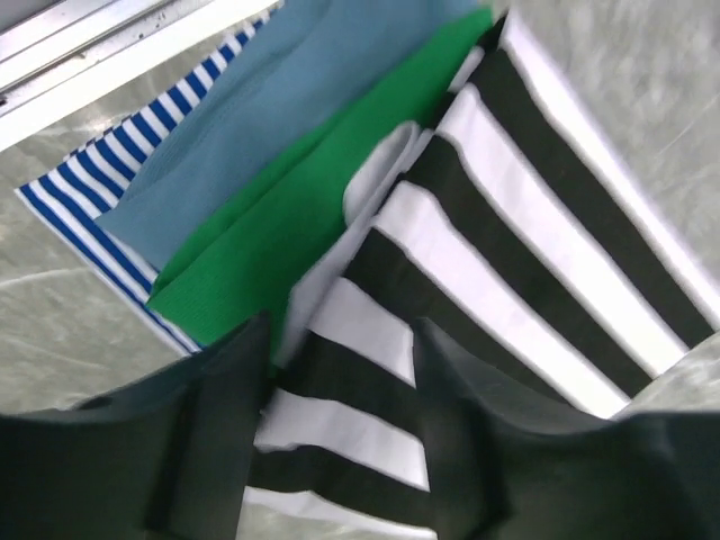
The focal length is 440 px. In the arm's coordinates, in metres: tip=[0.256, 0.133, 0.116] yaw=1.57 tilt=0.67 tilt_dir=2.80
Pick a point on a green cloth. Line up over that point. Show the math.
Green cloth: pixel (239, 267)
Where the gripper would land: (335, 315)
Gap right in the picture ≈ -0.033 m
Gap up in the picture ≈ 0.014 m
Picture right, in the arm's axes = (cos(yaw), sin(yaw)) = (cos(1.57), sin(1.57)) = (0.001, 1.000)
Picture up, in the arm's axes = (-sin(yaw), cos(yaw)) = (-1.000, 0.001)
Move = gap right × picture right + gap up × picture up = -0.033 × (0.001, 1.000) + 0.014 × (-1.000, 0.001) = (-0.014, -0.033) m
New position = tip + move = (0.256, 0.133) + (-0.014, -0.033) = (0.242, 0.100) m
Distance to move = √((-0.014)² + (-0.033)²) = 0.036 m
Lined up already (within 0.02 m)? 0.036 ≥ 0.02, so no
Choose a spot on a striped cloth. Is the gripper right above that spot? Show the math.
Striped cloth: pixel (96, 173)
Where the gripper would land: (335, 315)
Gap right in the picture ≈ -0.093 m
Gap up in the picture ≈ 0.048 m
Picture right, in the arm's axes = (cos(yaw), sin(yaw)) = (cos(1.57), sin(1.57)) = (0.001, 1.000)
Picture up, in the arm's axes = (-sin(yaw), cos(yaw)) = (-1.000, 0.001)
Move = gap right × picture right + gap up × picture up = -0.093 × (0.001, 1.000) + 0.048 × (-1.000, 0.001) = (-0.048, -0.093) m
New position = tip + move = (0.256, 0.133) + (-0.048, -0.093) = (0.208, 0.040) m
Distance to move = √((-0.048)² + (-0.093)²) = 0.105 m
Lined up (within 0.02 m)? 0.105 ≥ 0.02, so no
